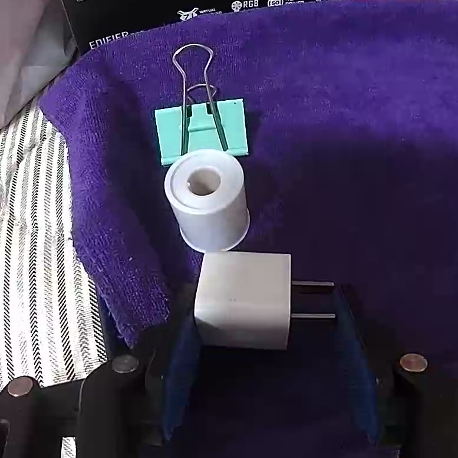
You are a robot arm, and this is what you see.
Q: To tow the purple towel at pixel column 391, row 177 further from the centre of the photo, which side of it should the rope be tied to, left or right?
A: Right.
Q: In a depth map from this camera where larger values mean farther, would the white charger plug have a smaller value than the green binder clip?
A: Yes.
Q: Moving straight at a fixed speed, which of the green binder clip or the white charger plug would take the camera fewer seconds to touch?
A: The white charger plug.
